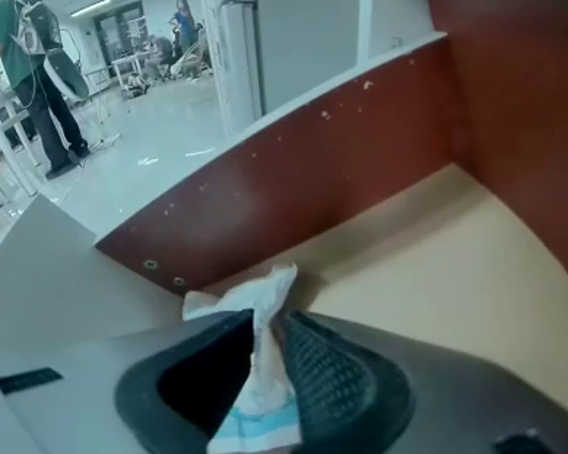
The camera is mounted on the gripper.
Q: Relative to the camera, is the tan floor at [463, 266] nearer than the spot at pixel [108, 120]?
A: yes
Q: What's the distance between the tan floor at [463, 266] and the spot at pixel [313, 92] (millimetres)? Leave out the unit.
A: 130
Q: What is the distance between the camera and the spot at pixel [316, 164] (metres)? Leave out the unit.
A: 0.119
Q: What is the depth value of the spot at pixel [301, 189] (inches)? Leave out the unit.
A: 5.1
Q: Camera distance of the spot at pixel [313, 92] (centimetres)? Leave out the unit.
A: 9.7
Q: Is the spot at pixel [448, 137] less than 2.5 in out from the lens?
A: no
